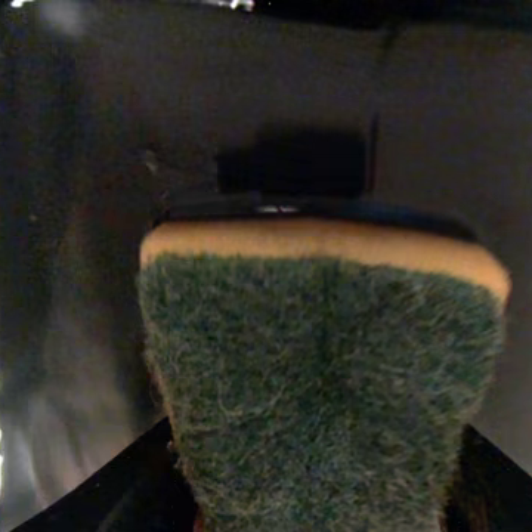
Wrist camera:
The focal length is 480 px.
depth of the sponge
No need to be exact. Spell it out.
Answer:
Three inches.
